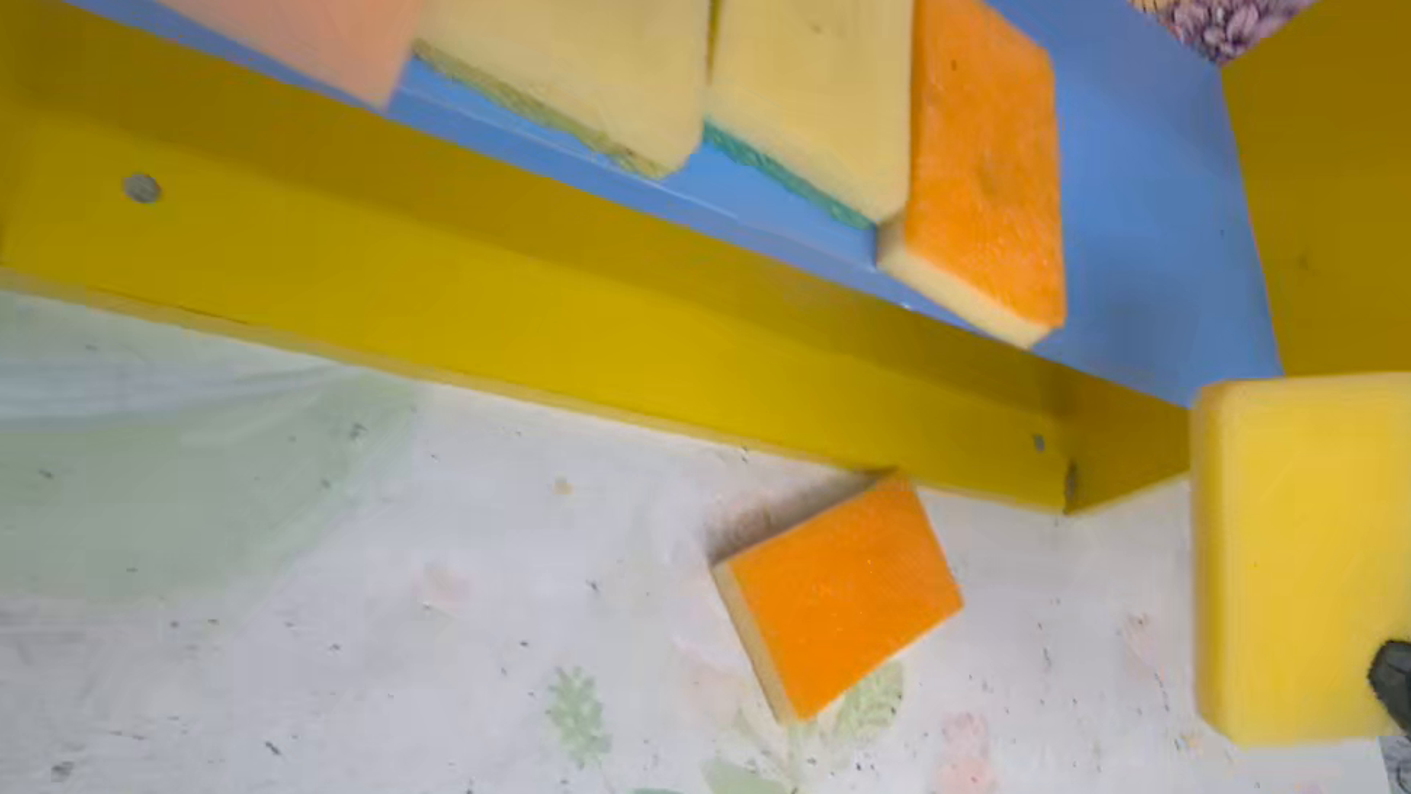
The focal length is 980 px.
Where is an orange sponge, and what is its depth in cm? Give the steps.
Position in the image: (833, 595)
Edge pixels: (805, 523), (877, 666)
Apparent size = sqrt((877 - 805)**2 + (666 - 523)**2) = 160 px
Physical size ~ 6.7 cm
Depth = focal length * physical size / apparent size = 980 * 6.7 / 160 = 41.0 cm
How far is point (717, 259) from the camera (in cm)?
44.8
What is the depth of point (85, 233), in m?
0.295
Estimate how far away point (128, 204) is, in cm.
30.5
